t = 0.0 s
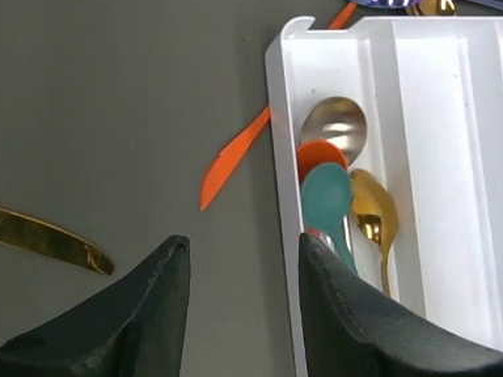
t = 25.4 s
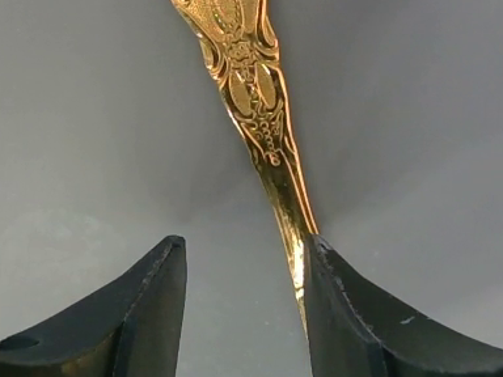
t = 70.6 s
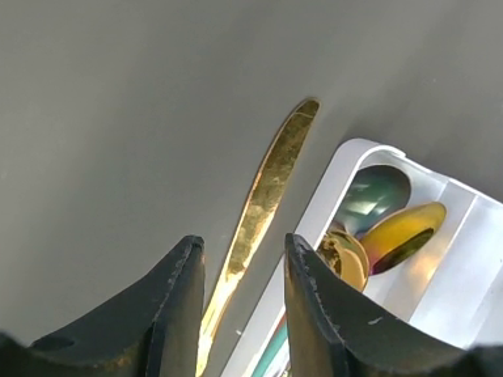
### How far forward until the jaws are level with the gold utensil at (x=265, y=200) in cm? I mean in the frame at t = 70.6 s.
Around 11.3 centimetres.

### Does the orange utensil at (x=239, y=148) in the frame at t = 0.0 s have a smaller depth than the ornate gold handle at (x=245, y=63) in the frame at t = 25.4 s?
No.

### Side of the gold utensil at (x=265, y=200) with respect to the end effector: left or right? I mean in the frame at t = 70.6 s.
Right.

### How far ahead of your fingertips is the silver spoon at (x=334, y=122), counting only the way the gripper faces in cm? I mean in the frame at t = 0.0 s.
Around 15.8 centimetres.

